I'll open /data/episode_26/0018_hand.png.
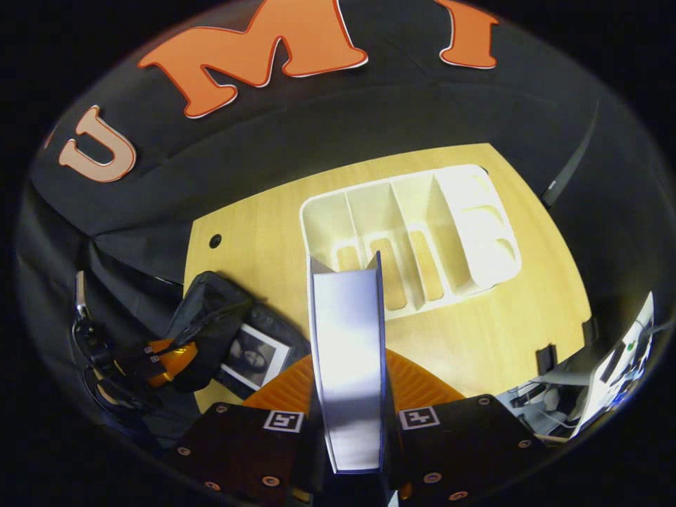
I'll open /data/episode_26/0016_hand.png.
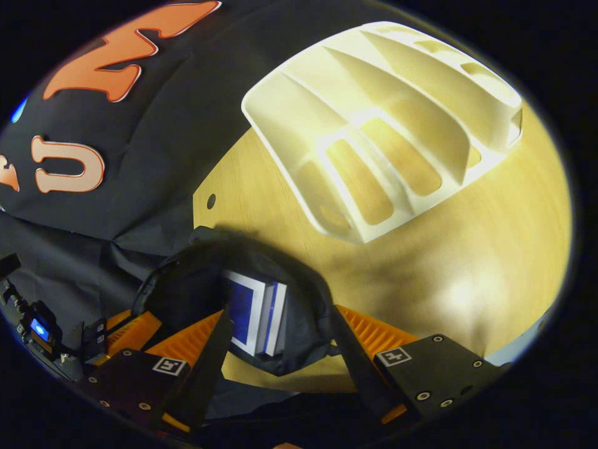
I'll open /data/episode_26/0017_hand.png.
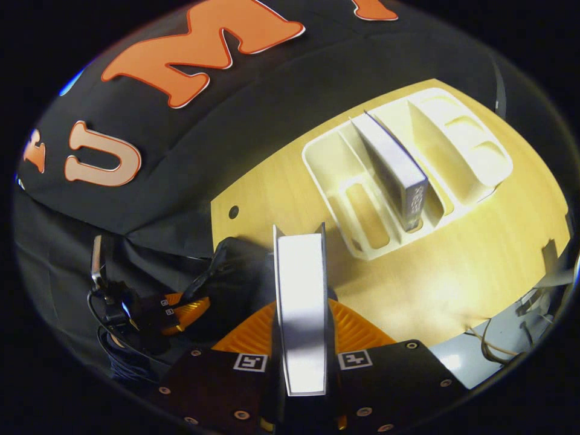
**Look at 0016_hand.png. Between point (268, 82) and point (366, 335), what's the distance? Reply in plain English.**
Around 0.327 m, point to point.

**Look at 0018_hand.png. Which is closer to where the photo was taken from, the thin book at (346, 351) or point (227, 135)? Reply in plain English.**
The thin book at (346, 351), I think.

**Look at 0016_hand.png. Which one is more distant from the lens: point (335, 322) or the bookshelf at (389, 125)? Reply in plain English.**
Farther: the bookshelf at (389, 125)

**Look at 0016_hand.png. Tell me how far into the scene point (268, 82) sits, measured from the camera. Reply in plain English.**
0.206 m or so.

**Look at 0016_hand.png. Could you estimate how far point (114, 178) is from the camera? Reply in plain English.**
0.407 m from the camera.

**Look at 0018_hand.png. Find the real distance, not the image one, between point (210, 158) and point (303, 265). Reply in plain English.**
Roughly 0.392 m.

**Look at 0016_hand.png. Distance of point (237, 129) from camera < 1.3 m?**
yep

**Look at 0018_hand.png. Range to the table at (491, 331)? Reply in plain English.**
I'd estimate 0.368 m.

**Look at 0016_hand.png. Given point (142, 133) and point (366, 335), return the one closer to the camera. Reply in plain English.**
Point (366, 335) is nearer.

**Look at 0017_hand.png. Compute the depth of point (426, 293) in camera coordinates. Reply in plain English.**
It's about 0.293 m away.

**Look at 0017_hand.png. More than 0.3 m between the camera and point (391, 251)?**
yep

